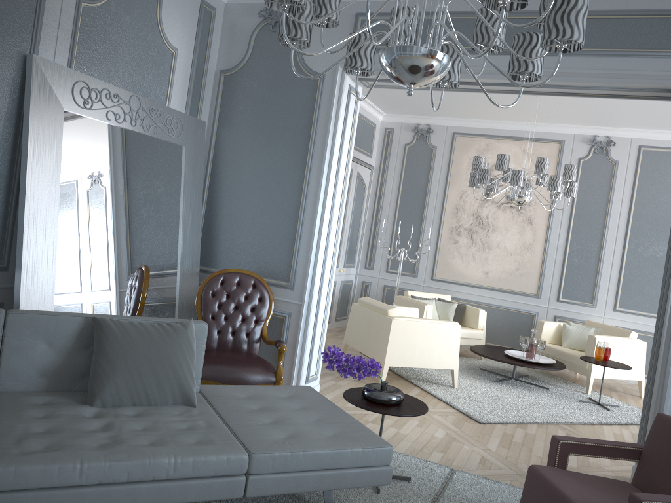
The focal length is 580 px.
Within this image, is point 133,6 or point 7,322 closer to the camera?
point 7,322

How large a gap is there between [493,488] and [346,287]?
4.47m

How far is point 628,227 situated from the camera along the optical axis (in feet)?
20.9

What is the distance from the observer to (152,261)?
359 cm

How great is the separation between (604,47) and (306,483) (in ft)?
8.97

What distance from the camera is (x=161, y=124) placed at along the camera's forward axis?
3614mm

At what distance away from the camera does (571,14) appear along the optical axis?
1624 mm

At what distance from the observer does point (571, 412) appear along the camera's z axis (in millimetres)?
4612

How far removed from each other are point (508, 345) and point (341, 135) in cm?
405

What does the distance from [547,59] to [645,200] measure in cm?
377

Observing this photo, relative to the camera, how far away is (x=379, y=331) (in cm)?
477

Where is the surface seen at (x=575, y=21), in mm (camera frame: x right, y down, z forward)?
(669, -615, 1624)

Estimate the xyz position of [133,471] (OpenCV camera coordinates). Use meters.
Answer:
(-0.63, 0.72, 1.81)

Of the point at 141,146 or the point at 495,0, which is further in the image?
the point at 141,146

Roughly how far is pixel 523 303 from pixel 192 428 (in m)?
5.35

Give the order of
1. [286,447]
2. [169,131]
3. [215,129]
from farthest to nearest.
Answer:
[215,129] → [169,131] → [286,447]

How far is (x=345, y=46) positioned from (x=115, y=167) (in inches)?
70.8

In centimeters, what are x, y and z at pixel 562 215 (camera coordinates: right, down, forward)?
(260, -30, 665)

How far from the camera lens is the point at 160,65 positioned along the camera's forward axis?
143 inches

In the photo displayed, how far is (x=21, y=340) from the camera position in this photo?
226cm

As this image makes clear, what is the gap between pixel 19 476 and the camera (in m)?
1.66

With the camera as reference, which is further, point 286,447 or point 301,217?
point 301,217

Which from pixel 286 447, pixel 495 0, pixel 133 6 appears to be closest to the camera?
pixel 495 0
